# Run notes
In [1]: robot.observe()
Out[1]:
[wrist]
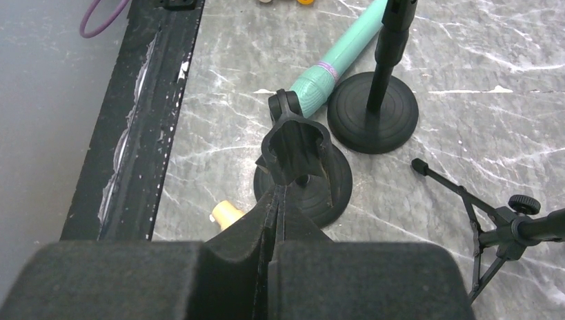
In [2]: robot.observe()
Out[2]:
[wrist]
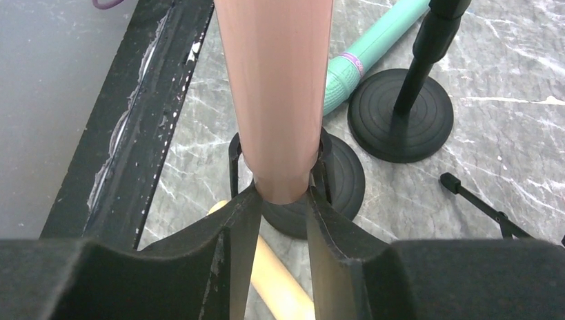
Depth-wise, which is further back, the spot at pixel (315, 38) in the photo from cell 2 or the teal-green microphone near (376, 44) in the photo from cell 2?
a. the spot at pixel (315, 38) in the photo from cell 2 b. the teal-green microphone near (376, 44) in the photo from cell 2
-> b.
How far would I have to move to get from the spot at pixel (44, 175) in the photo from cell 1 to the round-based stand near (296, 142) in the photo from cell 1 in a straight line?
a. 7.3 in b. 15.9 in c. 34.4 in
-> b.
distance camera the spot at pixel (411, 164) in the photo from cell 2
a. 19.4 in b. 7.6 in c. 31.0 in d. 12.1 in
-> d.
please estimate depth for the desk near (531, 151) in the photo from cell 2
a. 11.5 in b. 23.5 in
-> a.
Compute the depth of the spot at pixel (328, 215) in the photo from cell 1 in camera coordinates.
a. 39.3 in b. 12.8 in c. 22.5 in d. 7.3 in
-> b.
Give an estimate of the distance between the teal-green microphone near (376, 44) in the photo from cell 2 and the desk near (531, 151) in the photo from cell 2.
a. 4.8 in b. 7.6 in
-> b.
